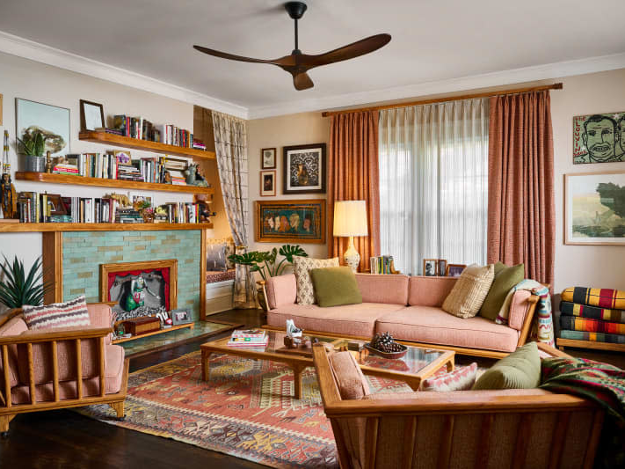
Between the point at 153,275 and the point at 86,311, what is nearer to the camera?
the point at 86,311

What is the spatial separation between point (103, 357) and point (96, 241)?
212 cm

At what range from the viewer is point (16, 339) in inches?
105

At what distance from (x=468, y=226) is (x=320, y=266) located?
1737 millimetres

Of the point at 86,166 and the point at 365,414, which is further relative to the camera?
the point at 86,166

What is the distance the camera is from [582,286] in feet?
16.0

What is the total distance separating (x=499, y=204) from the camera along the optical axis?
16.6 feet

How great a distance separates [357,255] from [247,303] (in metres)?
2.01

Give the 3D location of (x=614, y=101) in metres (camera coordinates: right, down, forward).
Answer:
(3.00, -1.32, 4.68)

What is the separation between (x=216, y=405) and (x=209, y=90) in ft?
13.0

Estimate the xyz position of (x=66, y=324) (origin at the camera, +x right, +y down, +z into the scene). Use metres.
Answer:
(-1.65, 0.60, 3.16)

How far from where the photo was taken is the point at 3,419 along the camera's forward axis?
2.76 m

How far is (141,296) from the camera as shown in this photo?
17.2 feet

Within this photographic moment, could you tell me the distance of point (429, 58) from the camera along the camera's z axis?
4.69 m

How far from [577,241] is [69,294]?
505cm

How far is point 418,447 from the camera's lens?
1.44 meters

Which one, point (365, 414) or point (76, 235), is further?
point (76, 235)

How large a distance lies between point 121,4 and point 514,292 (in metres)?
3.85

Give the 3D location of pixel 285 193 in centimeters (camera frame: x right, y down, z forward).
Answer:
(-38, -58, 664)

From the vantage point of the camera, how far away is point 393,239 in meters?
5.80

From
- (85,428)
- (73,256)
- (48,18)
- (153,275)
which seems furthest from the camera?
(153,275)

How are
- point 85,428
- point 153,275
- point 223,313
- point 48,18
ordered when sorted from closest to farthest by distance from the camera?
1. point 85,428
2. point 48,18
3. point 153,275
4. point 223,313

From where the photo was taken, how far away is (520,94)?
5.01 m
